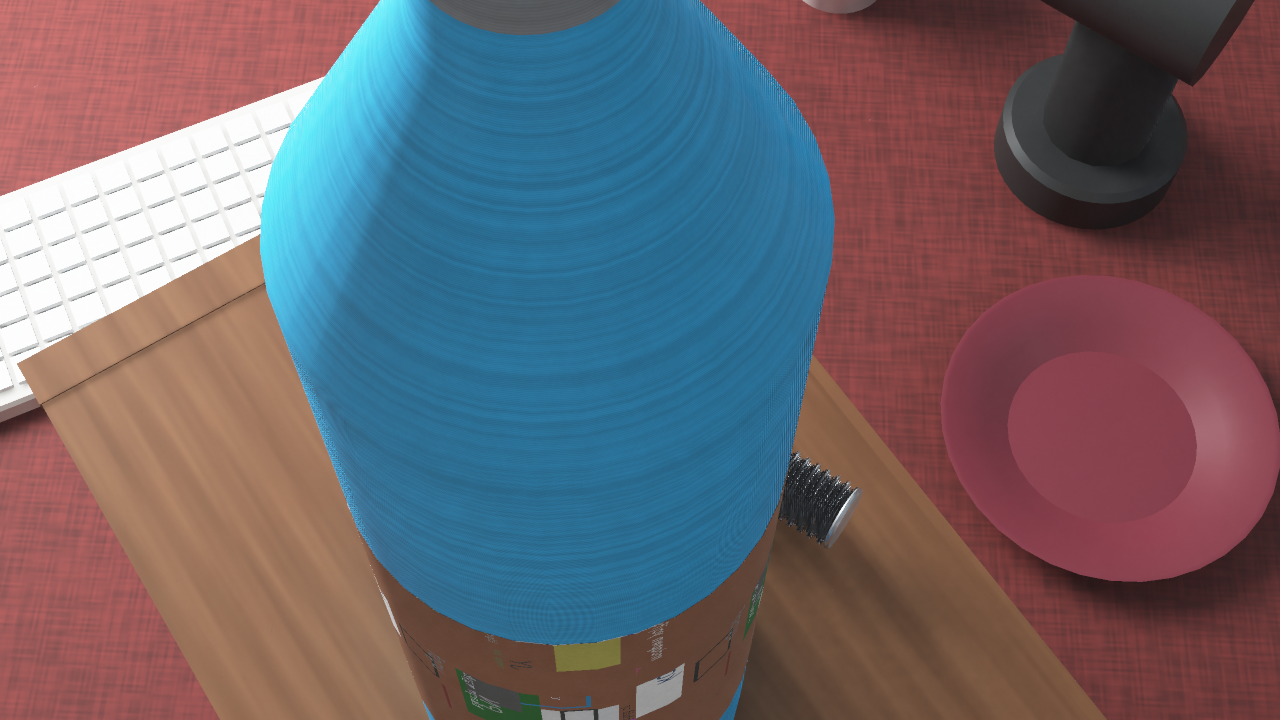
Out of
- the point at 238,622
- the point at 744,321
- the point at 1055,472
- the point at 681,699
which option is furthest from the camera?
the point at 1055,472

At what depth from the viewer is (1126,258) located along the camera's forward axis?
0.95m

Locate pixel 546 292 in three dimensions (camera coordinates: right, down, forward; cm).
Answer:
(-1.2, -0.9, 22.4)

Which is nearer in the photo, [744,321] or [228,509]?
[744,321]

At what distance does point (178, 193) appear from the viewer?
95.1 centimetres

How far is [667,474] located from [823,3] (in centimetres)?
81.3

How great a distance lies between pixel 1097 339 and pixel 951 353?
0.08 metres

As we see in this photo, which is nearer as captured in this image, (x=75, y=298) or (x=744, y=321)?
(x=744, y=321)

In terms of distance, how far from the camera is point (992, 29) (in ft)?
3.36

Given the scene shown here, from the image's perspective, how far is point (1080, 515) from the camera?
877 millimetres

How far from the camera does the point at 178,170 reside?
95.5 centimetres

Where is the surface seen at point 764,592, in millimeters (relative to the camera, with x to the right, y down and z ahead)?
(35, 65, 478)

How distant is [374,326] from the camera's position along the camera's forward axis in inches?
9.25

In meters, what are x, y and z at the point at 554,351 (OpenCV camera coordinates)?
(-0.012, -0.001, 0.229)

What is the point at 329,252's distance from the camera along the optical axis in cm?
23.7

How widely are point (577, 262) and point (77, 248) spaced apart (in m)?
0.77

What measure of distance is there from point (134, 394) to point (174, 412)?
14mm

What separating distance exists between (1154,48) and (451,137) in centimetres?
68.0

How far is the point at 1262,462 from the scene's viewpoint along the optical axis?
0.88 meters

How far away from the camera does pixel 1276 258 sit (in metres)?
0.95

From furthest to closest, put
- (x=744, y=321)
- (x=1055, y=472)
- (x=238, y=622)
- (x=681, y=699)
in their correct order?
(x=1055, y=472) → (x=238, y=622) → (x=681, y=699) → (x=744, y=321)

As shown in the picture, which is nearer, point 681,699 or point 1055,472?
point 681,699

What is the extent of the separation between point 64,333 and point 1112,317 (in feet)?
1.85
